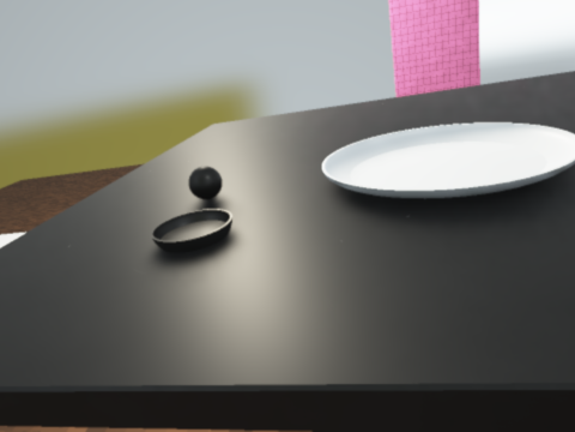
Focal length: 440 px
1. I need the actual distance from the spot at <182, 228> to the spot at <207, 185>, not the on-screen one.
Roughly 3.3 in
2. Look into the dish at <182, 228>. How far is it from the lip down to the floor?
Roughly 0.4 in
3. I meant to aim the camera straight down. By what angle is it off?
Roughly 70°
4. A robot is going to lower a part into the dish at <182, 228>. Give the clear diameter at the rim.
Roughly 2.9 in
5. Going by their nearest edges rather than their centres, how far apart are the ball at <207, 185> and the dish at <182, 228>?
Roughly 2.4 in
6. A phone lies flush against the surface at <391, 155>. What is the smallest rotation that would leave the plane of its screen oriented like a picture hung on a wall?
Roughly 88°
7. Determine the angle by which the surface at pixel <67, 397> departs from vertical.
Roughly 1°
